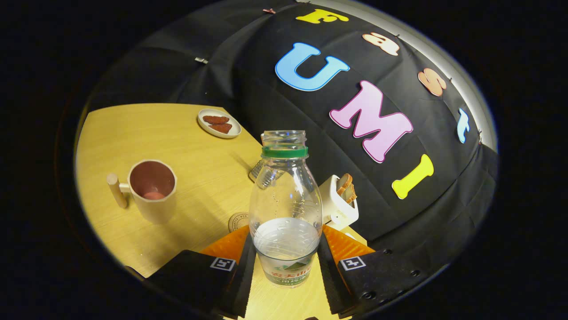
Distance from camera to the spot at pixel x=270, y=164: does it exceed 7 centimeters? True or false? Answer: True
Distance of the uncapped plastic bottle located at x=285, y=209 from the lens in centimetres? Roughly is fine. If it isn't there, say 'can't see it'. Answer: In camera coordinates, the uncapped plastic bottle located at x=285, y=209 has a depth of 9 centimeters.
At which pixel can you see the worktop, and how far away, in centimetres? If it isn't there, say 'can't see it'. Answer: x=195, y=177, 33 centimeters
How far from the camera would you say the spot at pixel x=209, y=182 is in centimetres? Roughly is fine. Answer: The spot at pixel x=209, y=182 sits 35 centimeters from the camera.
